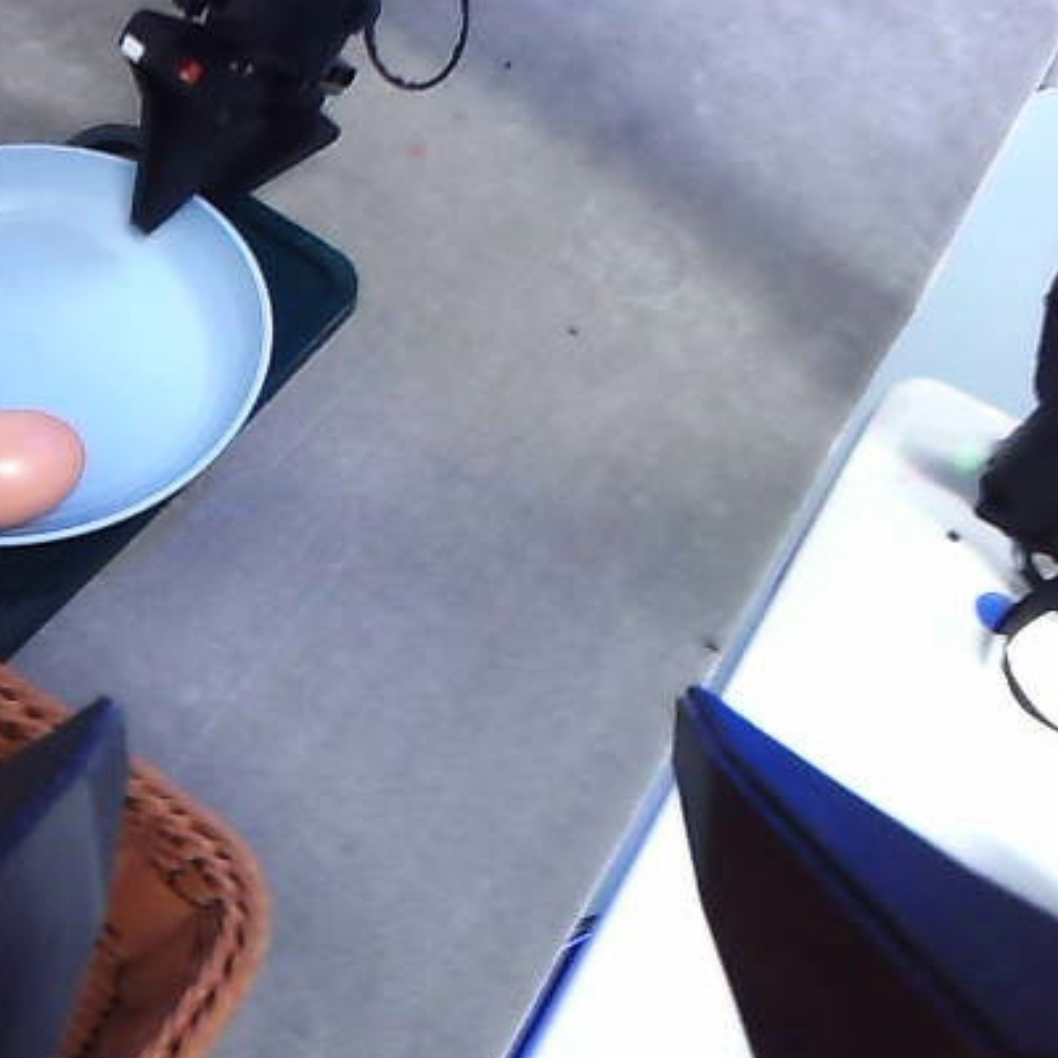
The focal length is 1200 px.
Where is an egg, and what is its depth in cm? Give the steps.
Position in the image: (9, 464)
Edges: (2, 411), (2, 527)
Span in the image = 527 − 411 = 116 px
True span ≈ 4.6 cm
Depth = focal length × true span ÷ span in the image = 1200 × 4.6 ÷ 116 = 47.6 cm
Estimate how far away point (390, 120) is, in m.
0.644
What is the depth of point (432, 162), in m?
0.631
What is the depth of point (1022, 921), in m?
0.081
